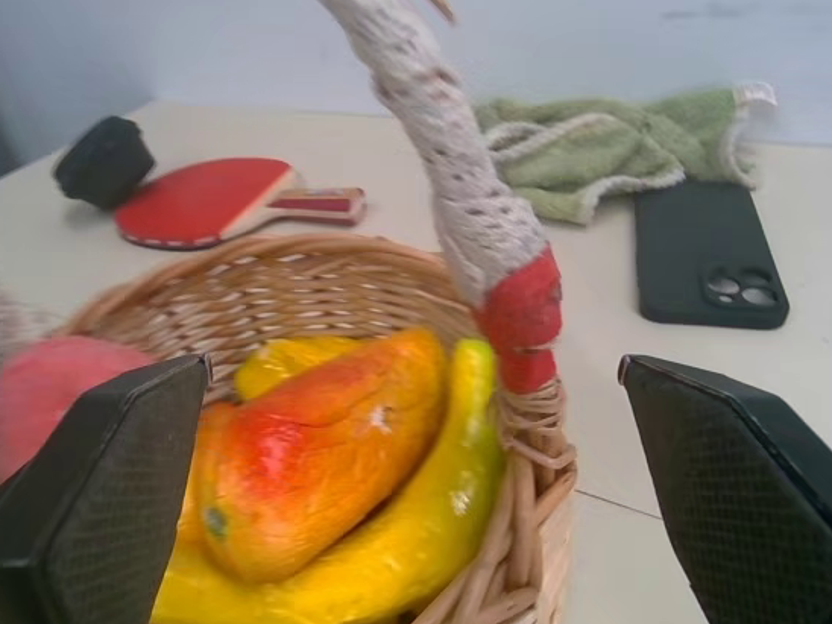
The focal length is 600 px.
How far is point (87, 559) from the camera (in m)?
0.062
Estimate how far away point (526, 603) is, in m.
0.135
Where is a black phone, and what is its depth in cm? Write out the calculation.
Location: (706, 267)
Edge pixels: (636, 257), (770, 253)
Size in pixels = sqrt((770 - 636)**2 + (257 - 253)**2) = 134 px
Real size ~ 7.3 cm
Distance = focal length * real size / size in pixels = 600 * 7.3 / 134 = 32.7 cm
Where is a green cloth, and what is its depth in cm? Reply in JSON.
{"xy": [609, 149], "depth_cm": 41.5}
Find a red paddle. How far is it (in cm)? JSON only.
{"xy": [231, 204], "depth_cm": 48.7}
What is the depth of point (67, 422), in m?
0.071
